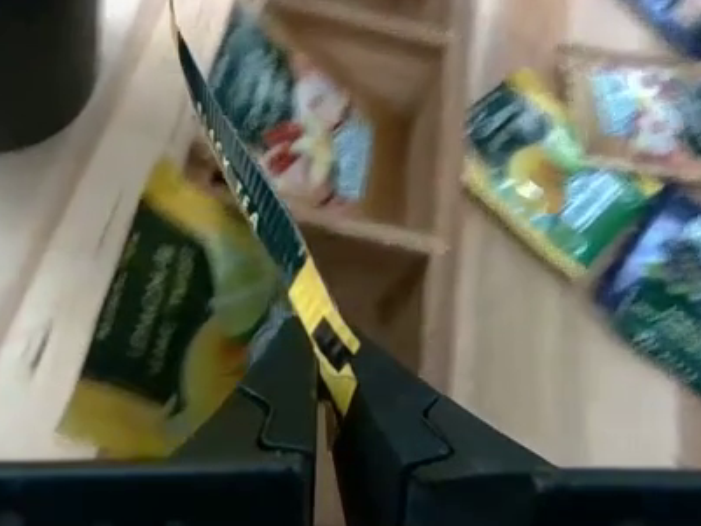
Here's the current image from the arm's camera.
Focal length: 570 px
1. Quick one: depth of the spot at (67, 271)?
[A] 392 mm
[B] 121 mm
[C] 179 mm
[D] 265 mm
C
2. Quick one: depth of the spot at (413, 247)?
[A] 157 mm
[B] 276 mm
A
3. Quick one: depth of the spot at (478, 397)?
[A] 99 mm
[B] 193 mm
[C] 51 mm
B
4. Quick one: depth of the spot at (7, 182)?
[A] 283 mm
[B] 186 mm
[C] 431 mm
B
